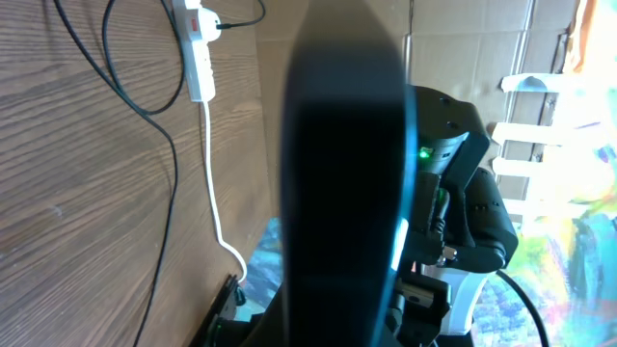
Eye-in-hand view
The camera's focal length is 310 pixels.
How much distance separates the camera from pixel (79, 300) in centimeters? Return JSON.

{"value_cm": 33.5}

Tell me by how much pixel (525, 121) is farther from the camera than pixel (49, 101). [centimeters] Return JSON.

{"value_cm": 63.4}

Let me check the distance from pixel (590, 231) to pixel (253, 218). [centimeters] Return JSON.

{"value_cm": 112.2}

